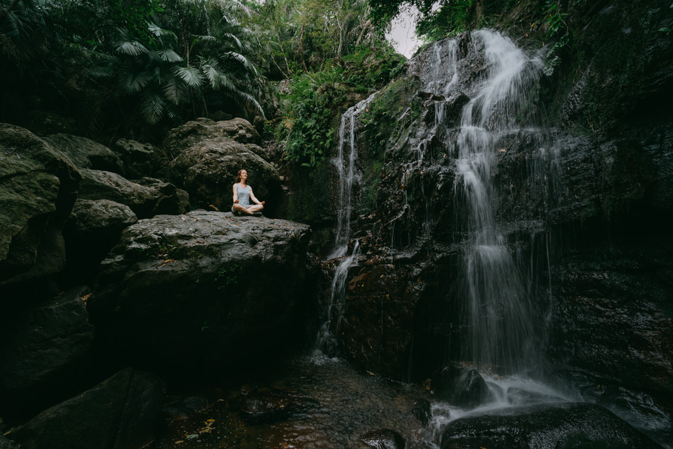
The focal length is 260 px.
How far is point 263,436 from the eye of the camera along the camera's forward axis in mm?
3189

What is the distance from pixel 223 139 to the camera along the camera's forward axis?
9.43m

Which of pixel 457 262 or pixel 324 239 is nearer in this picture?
pixel 457 262

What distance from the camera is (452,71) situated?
24.7 ft

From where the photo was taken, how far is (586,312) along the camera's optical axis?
3.83 meters

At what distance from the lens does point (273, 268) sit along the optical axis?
496 cm

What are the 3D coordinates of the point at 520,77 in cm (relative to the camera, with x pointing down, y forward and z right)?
(-334, 586, 419)

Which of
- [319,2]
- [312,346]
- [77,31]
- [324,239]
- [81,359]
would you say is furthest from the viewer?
[319,2]

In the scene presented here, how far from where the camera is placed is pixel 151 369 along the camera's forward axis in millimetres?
4125

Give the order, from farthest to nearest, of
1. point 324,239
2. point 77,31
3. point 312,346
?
point 77,31
point 324,239
point 312,346

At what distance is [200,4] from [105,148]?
992 centimetres

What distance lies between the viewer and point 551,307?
4.18 m

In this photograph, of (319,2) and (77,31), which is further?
(319,2)

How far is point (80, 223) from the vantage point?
14.0 ft

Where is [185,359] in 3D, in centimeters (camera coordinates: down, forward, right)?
(222, 421, -248)

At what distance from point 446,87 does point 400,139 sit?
2.81m

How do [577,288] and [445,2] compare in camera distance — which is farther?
[445,2]

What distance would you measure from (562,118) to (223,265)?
6632mm

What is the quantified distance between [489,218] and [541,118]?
235 cm

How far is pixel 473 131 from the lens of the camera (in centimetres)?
579

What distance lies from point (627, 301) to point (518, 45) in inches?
255

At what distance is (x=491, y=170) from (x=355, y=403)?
4.80m

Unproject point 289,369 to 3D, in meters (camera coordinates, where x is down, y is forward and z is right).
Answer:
(2.76, 4.88, -0.89)
